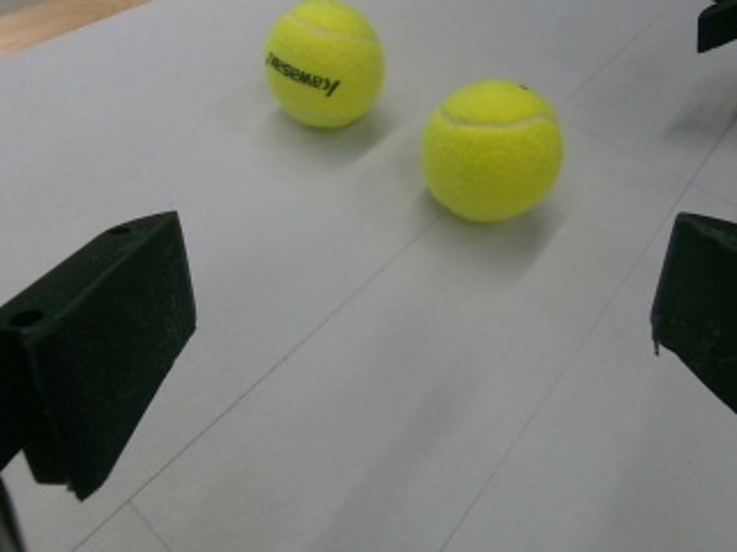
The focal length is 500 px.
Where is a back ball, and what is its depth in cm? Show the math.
Location: (323, 60)
Endpoints: (266, 64), (383, 64)
Size in the image = 383 − 266 = 117 px
Actual size ≈ 6.2 cm
Distance from the camera = focal length × actual size / size in the image = 500 × 6.2 / 117 = 26.5 cm
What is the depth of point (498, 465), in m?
0.186
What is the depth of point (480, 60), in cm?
35.7
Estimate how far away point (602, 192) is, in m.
0.281
